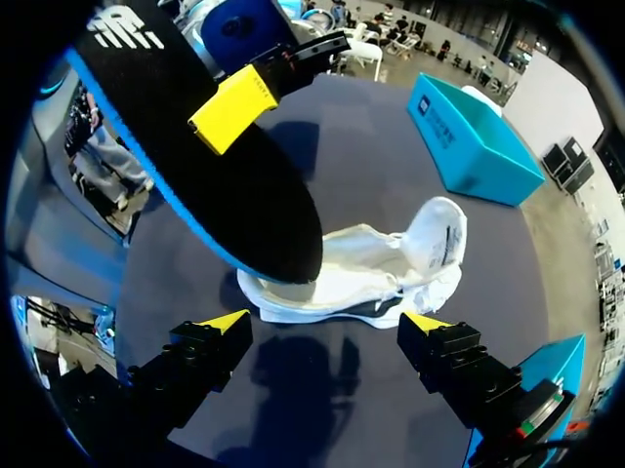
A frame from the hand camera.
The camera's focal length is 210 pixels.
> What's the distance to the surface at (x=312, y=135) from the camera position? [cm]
I'd estimate 41.2 centimeters.
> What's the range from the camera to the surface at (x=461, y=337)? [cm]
Close to 6.2 centimeters.
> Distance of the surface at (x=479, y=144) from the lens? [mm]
Maybe 262 millimeters.
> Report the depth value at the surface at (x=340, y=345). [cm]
The camera is 24.1 centimeters from the surface at (x=340, y=345).
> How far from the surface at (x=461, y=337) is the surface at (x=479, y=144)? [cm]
Roughly 36.5 centimeters.
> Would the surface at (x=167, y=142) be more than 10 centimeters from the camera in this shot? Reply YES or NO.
NO.
